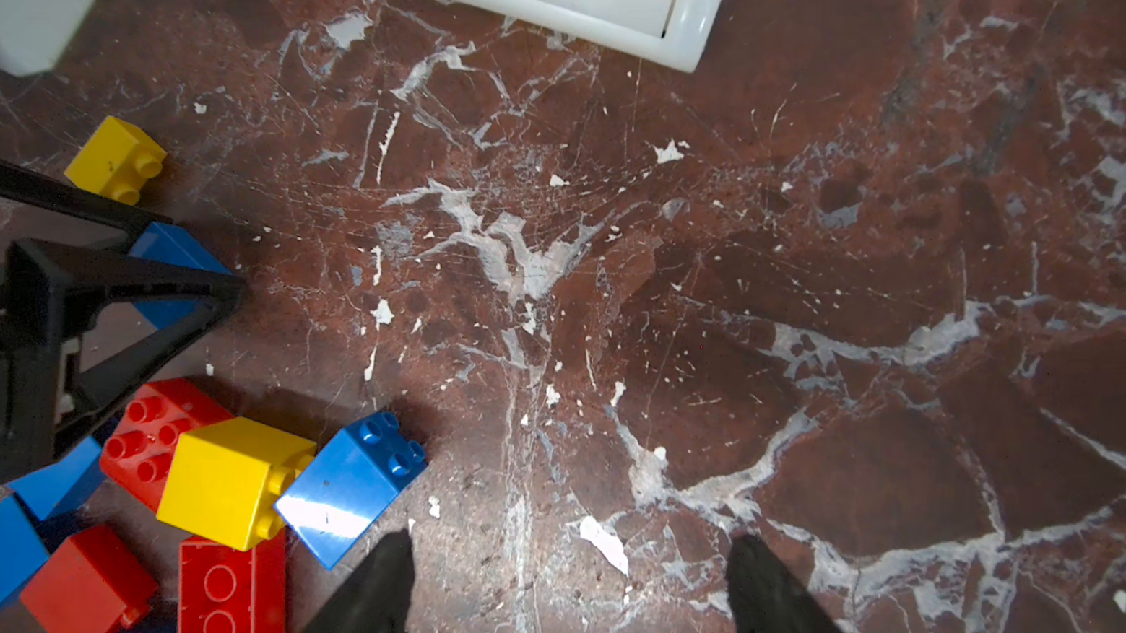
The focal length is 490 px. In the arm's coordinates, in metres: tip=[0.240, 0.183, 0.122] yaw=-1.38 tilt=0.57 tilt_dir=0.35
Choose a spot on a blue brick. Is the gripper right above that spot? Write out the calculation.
Blue brick: pixel (367, 465)
Where the gripper would land: (586, 428)
Error right in the picture ~ -0.080 m
Error up in the picture ~ -0.006 m
Picture right, in the arm's axes = (cos(yaw), sin(yaw)) = (cos(-1.38), sin(-1.38)) = (0.190, -0.982)
Picture up, in the arm's axes = (-sin(yaw), cos(yaw)) = (0.982, 0.190)
Move = error right * picture right + error up * picture up = -0.080 * (0.190, -0.982) + (-0.006) * (0.982, 0.190) = (-0.021, 0.077) m
Target = tip + move = (0.240, 0.183) + (-0.021, 0.077) = (0.219, 0.260) m
Length of the move = sqrt((-0.021)**2 + 0.077**2) = 0.080 m
Lined up (within 0.02 m)? 0.080 >= 0.02, so no
